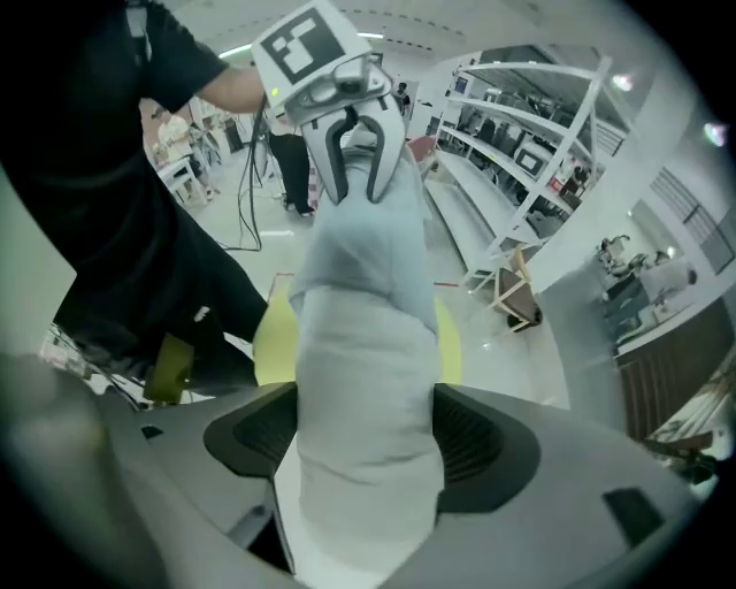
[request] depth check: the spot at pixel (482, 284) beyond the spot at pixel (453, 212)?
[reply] No
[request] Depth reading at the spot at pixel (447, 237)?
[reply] The spot at pixel (447, 237) sits 1.91 m from the camera.
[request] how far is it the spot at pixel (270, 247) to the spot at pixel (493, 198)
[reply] The spot at pixel (270, 247) and the spot at pixel (493, 198) sit about 2.34 m from each other.
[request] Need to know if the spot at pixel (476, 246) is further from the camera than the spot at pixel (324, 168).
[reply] Yes
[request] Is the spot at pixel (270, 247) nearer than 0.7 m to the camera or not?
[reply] No
